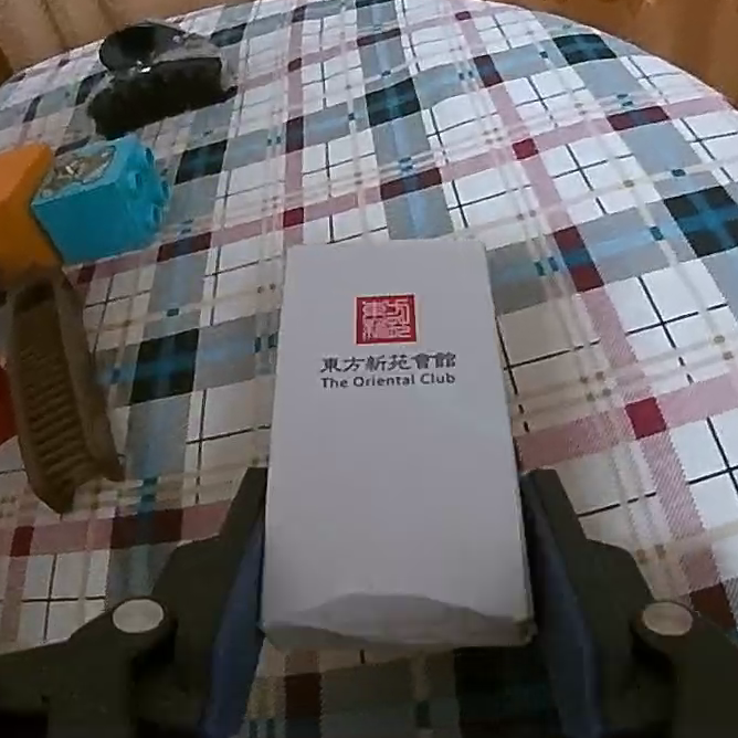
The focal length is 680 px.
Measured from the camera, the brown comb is 17.3cm away.
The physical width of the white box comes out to 3.9cm.
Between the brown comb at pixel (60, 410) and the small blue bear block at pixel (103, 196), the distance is 8.2cm.
